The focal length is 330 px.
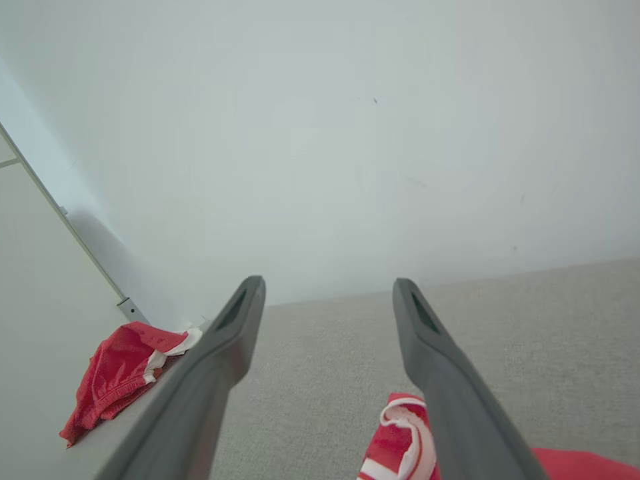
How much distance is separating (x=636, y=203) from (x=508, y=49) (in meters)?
0.304

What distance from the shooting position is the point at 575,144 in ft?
1.534

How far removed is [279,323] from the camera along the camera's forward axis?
20.27 inches

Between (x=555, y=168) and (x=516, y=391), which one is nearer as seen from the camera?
(x=516, y=391)

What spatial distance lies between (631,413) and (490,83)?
45.1 cm

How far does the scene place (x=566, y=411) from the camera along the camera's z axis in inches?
8.08

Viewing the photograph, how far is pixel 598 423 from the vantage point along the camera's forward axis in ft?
0.627

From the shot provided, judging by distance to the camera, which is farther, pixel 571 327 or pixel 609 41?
pixel 609 41

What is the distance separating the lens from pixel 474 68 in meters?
0.475

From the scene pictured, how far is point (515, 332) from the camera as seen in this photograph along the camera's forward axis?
29.0 centimetres

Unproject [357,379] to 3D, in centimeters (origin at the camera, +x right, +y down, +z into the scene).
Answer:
(3.7, 14.1, 33.2)

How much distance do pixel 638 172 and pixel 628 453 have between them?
1.504 feet

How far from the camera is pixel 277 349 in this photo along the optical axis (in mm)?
442

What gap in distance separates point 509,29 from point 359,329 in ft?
1.499

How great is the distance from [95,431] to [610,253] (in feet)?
2.765

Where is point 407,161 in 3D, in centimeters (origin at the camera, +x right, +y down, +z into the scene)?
(15.6, -14.2, 58.3)

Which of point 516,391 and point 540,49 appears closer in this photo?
point 516,391

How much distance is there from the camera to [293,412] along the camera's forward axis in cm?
33.1

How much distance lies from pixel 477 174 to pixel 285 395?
1.494 feet

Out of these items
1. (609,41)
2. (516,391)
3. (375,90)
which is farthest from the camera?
(375,90)

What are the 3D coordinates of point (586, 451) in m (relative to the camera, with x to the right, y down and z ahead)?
(0.156, 0.124, 0.181)

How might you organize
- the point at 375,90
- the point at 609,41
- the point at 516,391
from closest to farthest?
the point at 516,391, the point at 609,41, the point at 375,90

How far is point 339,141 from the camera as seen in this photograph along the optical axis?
2.006ft
